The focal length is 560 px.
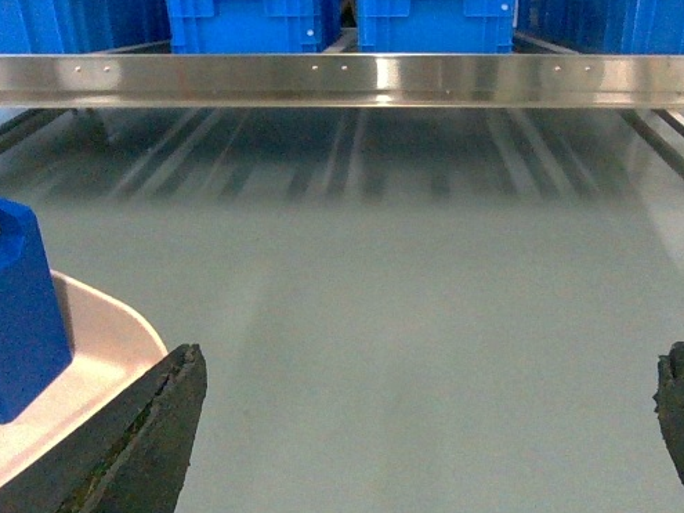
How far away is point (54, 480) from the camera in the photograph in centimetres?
7.0

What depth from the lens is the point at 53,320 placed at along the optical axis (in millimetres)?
249

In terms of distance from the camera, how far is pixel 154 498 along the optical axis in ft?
0.279

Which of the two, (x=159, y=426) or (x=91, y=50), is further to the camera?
(x=91, y=50)

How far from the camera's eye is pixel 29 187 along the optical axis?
1.460m

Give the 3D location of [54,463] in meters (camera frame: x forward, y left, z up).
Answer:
(0.073, 0.037, -0.027)

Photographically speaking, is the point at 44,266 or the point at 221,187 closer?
the point at 44,266

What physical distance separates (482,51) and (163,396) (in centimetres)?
111.8

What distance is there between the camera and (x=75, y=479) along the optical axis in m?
0.070

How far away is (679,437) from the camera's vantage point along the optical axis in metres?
0.089

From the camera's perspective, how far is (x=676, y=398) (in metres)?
0.088

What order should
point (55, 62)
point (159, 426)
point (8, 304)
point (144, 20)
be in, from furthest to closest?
point (144, 20) > point (55, 62) > point (8, 304) > point (159, 426)

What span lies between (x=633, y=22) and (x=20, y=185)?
1492mm

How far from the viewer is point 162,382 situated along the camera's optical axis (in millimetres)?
87

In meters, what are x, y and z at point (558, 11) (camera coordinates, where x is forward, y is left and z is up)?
(1.431, -0.587, 0.663)

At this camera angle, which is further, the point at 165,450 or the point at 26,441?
the point at 26,441

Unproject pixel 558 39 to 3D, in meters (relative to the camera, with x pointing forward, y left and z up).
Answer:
(1.452, -0.594, 0.596)

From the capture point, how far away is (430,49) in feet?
3.538

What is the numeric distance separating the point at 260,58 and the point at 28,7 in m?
0.447

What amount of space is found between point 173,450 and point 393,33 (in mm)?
1099

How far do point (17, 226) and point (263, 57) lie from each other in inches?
35.39

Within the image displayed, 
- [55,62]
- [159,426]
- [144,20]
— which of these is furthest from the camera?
[144,20]

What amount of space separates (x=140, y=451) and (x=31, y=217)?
0.673 ft
